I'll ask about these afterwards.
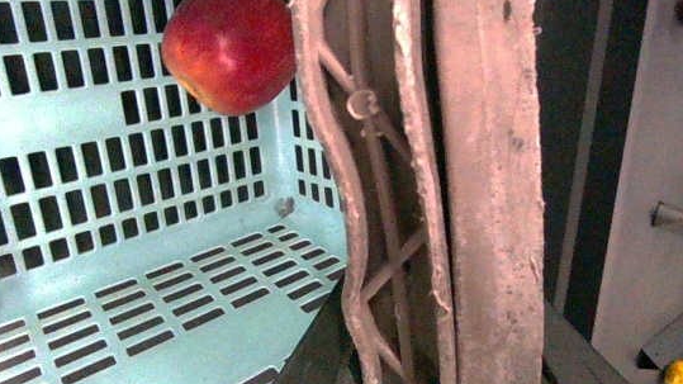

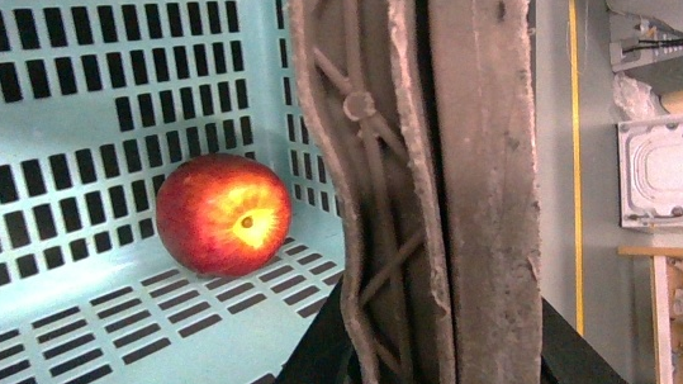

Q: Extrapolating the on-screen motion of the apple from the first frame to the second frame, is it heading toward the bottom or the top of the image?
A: The bottom.
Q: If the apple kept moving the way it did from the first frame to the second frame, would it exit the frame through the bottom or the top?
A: The bottom.
